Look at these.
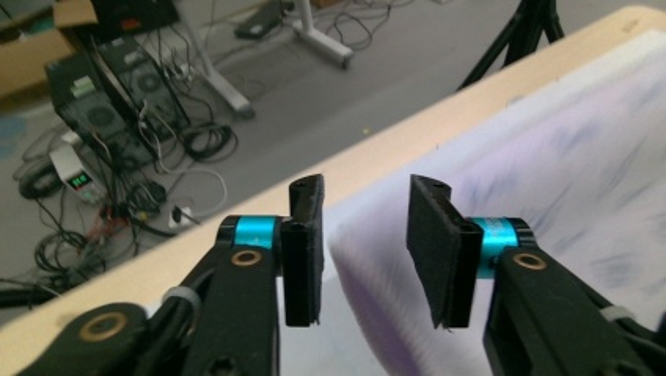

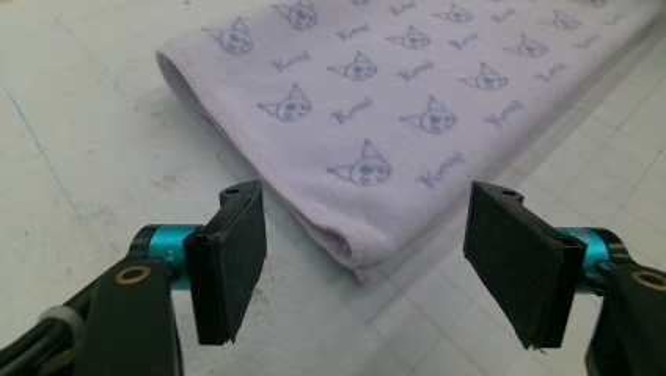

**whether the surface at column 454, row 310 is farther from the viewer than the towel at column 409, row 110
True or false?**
False.

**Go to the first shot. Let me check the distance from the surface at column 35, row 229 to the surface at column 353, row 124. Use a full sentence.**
distance from the surface at column 35, row 229 to the surface at column 353, row 124 is roughly 1.34 meters

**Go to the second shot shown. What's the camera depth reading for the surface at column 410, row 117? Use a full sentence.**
The surface at column 410, row 117 has a depth from the camera of 0.19 meters.

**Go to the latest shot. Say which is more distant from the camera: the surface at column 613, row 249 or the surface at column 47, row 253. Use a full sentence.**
Of the surface at column 613, row 249 and the surface at column 47, row 253, the more distant from the viewpoint is the surface at column 47, row 253.

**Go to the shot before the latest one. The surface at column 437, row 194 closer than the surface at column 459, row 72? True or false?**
True.

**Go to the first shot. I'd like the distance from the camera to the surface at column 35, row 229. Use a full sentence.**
Along the camera's viewing axis, the surface at column 35, row 229 is 1.34 meters out.

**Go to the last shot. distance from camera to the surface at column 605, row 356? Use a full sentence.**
The distance between the lens and the surface at column 605, row 356 is 0.07 meters.

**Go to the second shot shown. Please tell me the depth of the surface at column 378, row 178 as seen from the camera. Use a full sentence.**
The camera is separated from the surface at column 378, row 178 by 0.16 meters.

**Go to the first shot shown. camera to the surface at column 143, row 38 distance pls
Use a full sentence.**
Looking through the camera, the surface at column 143, row 38 is about 2.19 meters away.

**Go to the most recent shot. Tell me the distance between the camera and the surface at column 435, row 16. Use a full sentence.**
The z-distance from the camera to the surface at column 435, row 16 is 0.26 meters.

